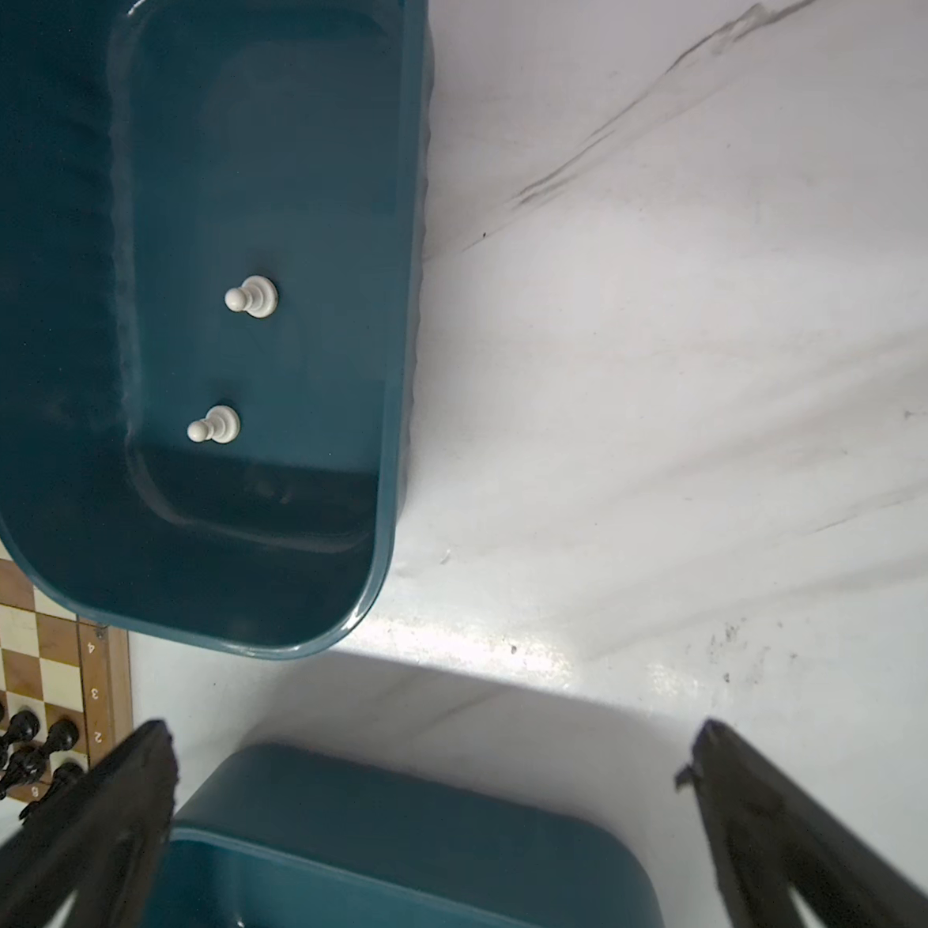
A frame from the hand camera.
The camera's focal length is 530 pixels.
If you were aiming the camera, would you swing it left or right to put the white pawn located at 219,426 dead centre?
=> Left.
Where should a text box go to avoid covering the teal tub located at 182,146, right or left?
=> Right.
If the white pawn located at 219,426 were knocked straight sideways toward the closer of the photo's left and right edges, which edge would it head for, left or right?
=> Left.
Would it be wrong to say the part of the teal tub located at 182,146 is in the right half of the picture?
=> Yes.
